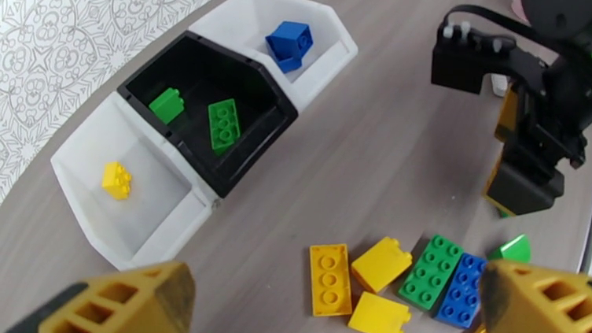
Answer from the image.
[request] The gripper needs to line up with the green brick at (422, 287); what side-to-side move does that take (millimetres)? Just the number. Use signs: + is right.
[reply] 76
[request] quick check: the blue brick at (461, 300) left or right of the tool tip
[reply] right
[request] Determine, in the wrist camera frame, whether the TCP must shift up or down to point straight at the green brick at (422, 287).
[reply] down
[request] Are my finger tips less than 470 millimeters off from the yellow brick at (329, 259)?
[reply] Yep
[request] How far to the left or right of where the gripper is pointing is the black bin at (208, 74) (millimetres)? Just the number. Use signs: + is right.
[reply] -154
[request] In the picture from the camera on the wrist, what's the up/down difference between the blue brick at (461, 300) and the gripper's direction line (millimetres)? Just the number. Count up as positive.
[reply] -148
[request] How much more forward travel do the fingers need to be level with the green brick at (422, 287) (millimetres)? Just the number.
[reply] 93
[request] would 100 millimeters of forward travel leave the gripper short of the blue brick at (461, 300)
[reply] Nope
